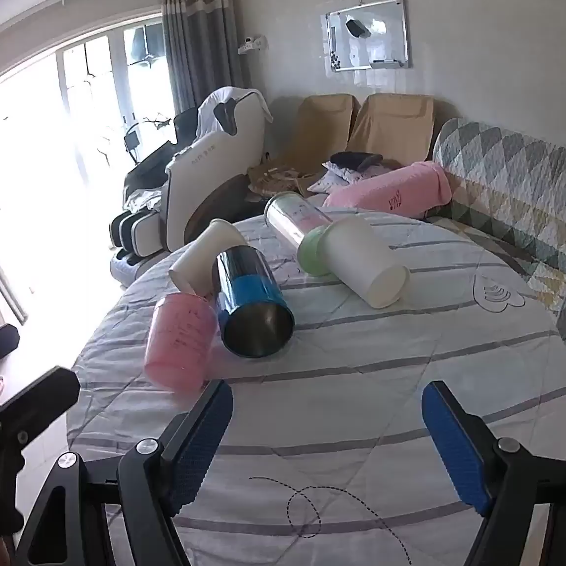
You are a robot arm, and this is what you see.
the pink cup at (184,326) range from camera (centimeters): 22.9
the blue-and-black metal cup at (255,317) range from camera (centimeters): 25.2
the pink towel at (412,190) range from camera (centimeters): 107.3
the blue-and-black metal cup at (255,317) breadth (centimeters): 5.8
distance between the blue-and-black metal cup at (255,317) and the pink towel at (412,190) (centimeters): 101.0
